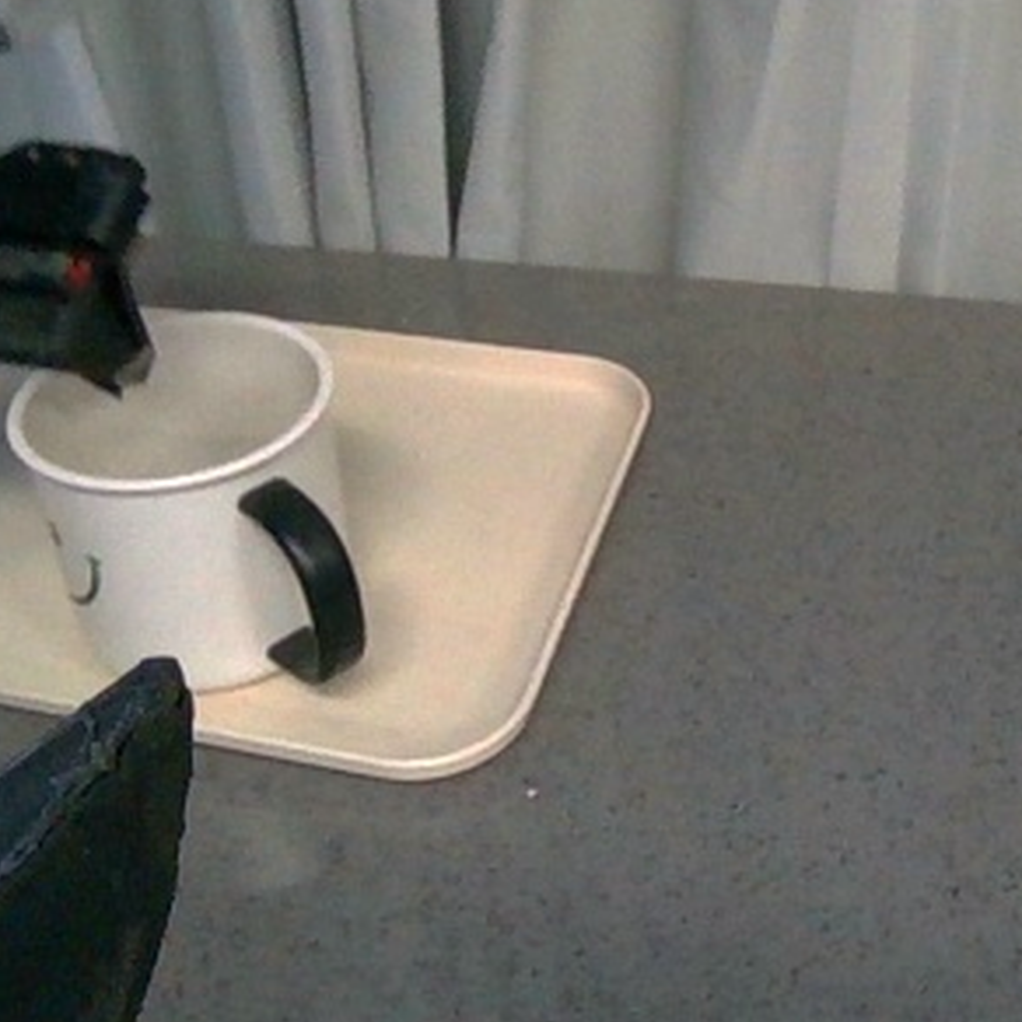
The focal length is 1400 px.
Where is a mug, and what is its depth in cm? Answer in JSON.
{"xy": [162, 502], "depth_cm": 38.2}
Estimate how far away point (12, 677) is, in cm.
43.8
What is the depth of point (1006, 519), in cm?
50.6
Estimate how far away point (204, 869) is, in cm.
37.7
